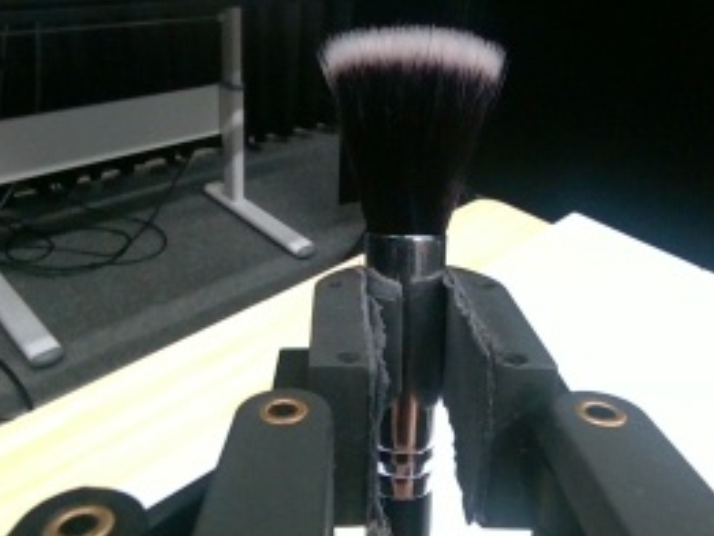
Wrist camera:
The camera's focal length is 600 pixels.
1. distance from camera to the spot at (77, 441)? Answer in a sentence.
The z-distance from the camera to the spot at (77, 441) is 34.5 cm.
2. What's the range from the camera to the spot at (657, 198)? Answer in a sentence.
Along the camera's viewing axis, the spot at (657, 198) is 83.6 cm out.
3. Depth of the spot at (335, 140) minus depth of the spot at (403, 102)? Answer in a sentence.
Seen from the camera, the spot at (335, 140) lies further off than the spot at (403, 102) by about 247.0 cm.
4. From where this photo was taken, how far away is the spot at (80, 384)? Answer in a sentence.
The picture puts the spot at (80, 384) at a depth of 130.9 cm.
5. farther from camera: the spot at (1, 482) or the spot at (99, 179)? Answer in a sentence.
Between the spot at (1, 482) and the spot at (99, 179), the one lying at greater depth is the spot at (99, 179).
